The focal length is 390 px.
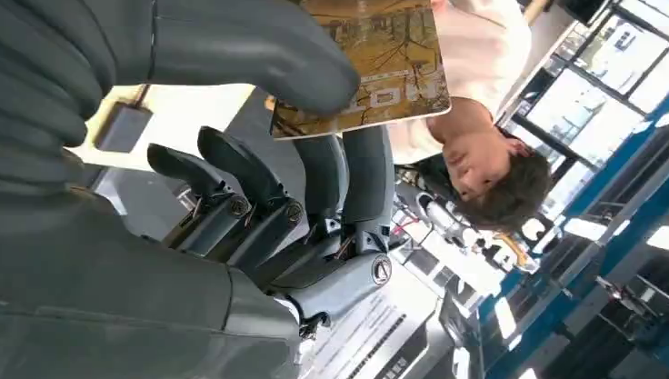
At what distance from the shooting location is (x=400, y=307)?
650.0cm

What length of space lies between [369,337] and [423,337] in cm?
89.1

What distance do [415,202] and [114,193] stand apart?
4.565ft

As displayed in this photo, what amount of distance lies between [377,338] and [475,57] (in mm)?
6339

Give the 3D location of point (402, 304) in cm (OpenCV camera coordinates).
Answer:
(113.6, 191.1, 650.5)

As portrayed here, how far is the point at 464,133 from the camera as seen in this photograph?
809mm

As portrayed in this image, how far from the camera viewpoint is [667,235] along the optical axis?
113.02 inches

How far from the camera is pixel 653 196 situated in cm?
344.9

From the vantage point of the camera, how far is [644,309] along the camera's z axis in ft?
5.855

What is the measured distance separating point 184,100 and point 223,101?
0.275ft

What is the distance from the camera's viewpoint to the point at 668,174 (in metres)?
3.440

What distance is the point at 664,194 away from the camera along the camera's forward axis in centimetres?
342.9

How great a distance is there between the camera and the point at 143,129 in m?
0.549

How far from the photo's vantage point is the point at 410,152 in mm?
953

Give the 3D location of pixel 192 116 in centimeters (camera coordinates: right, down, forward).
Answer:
(-22.4, -11.5, 63.2)

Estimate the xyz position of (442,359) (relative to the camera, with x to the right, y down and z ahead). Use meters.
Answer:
(1.731, 2.727, 6.199)

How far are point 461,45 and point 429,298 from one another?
606.3cm
